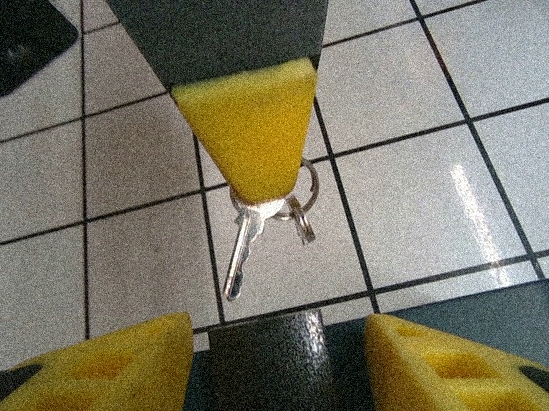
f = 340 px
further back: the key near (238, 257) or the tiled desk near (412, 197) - The tiled desk
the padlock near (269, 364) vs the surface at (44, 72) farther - The surface at (44, 72)
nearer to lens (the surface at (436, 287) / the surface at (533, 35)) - The surface at (436, 287)
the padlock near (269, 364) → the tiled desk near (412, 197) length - 17.7 cm
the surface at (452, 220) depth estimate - 22.1 cm
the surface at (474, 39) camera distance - 25.8 cm
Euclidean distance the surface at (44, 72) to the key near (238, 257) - 34.5 cm
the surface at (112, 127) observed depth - 29.3 cm
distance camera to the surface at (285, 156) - 9.1 cm
